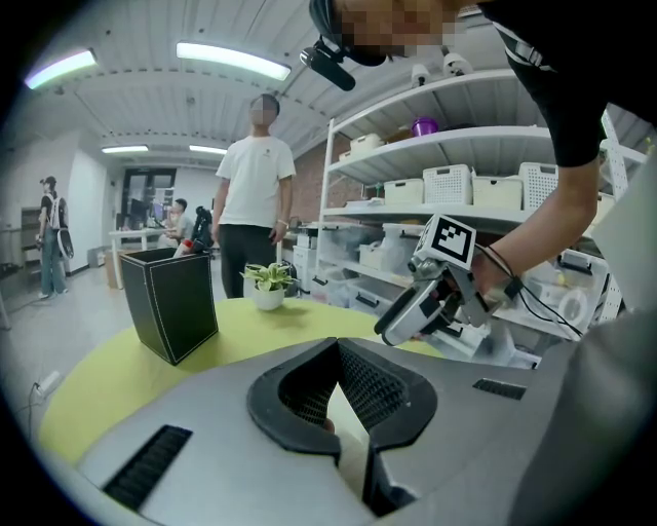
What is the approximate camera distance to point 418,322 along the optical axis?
0.172m

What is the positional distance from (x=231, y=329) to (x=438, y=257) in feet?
1.017

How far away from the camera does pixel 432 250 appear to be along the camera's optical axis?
192 mm

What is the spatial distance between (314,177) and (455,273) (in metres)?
2.937

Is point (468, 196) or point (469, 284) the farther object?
point (468, 196)

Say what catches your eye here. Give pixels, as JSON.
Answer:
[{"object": "white shirt", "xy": [253, 195]}]

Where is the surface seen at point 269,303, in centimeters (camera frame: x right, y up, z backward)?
(-11.8, -8.1, -27.0)

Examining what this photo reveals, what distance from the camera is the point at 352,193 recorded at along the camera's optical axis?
1.958 metres

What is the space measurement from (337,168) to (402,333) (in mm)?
1521

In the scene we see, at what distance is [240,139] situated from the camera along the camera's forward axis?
2887 mm

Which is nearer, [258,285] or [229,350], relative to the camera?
[229,350]

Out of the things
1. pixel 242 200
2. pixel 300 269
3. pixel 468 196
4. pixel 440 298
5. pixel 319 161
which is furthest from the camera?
pixel 319 161

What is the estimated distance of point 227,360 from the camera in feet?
0.448

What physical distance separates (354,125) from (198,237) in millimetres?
2833

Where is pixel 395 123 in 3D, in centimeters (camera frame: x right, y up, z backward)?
(60.0, 131.2, -115.3)

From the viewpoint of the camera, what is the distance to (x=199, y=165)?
130.77 inches

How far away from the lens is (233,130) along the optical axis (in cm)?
250.7

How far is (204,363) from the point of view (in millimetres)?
123
